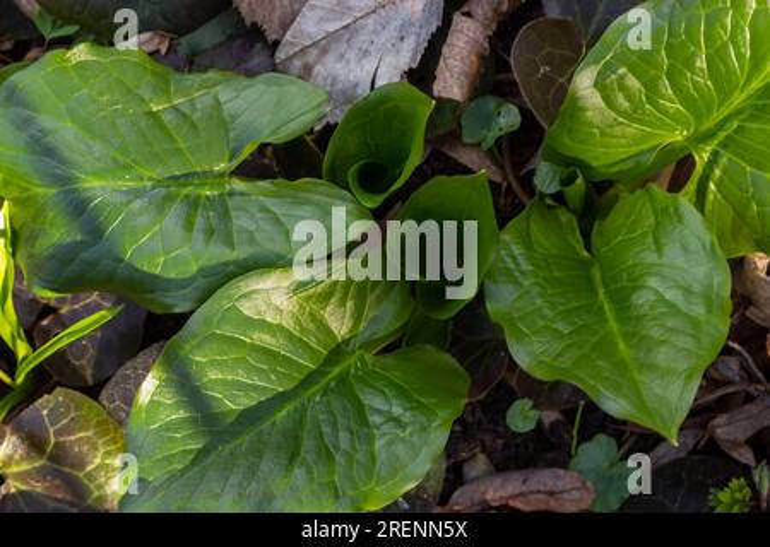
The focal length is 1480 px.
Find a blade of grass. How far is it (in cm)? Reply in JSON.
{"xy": [64, 341], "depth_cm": 54.6}
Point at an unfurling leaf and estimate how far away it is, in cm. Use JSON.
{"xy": [379, 142], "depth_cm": 52.4}
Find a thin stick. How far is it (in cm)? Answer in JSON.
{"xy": [512, 175], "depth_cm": 56.6}
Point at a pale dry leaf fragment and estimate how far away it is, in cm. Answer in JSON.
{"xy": [526, 493], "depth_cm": 55.2}
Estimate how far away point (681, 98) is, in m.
0.49
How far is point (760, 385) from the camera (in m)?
0.55
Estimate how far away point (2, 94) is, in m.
0.49
